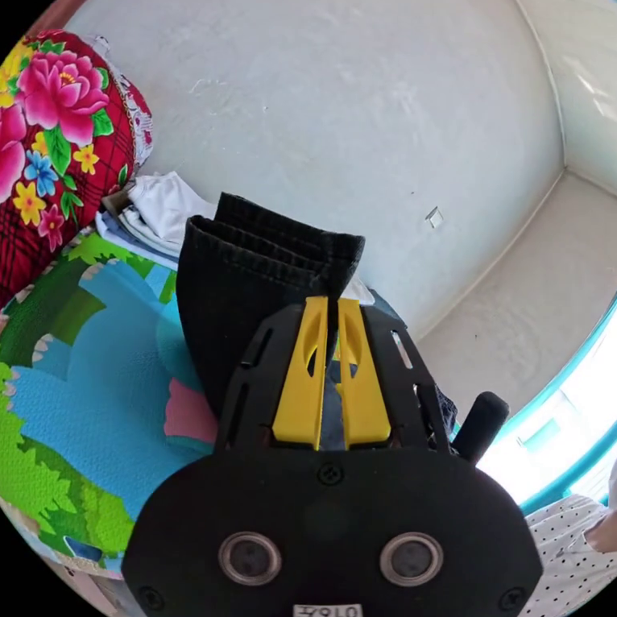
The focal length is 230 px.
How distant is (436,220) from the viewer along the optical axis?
3.956ft

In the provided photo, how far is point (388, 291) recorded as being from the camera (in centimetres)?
153.8

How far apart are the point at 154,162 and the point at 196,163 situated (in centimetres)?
18.1

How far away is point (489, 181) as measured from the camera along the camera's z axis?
3.416 feet

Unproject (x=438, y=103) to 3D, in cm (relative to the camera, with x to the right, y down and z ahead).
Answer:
(60.5, -99.9, 71.9)

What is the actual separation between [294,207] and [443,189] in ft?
2.845

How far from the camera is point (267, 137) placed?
77.0 cm

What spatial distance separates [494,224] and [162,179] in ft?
6.542

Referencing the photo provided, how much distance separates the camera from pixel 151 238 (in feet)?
1.662

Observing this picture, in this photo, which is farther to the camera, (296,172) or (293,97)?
(296,172)

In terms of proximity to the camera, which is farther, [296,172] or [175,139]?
[296,172]

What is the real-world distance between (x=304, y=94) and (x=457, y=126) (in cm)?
81.8

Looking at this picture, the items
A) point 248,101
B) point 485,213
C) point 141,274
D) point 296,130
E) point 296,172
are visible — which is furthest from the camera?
point 485,213

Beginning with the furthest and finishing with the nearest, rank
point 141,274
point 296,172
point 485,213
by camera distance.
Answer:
point 485,213 → point 296,172 → point 141,274

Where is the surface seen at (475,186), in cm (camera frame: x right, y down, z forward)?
(102.6, -75.7, 106.2)

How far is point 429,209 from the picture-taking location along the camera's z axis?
1.149m

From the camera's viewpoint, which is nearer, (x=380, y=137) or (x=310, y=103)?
(x=310, y=103)

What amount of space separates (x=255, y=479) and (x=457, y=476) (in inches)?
1.99

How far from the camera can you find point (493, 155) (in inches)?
36.15

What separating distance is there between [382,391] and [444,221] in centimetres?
151.8

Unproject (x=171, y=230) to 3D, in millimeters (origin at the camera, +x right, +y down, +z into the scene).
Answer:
(-375, -200, 545)

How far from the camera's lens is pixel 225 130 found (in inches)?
27.97

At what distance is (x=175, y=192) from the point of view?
2.012ft
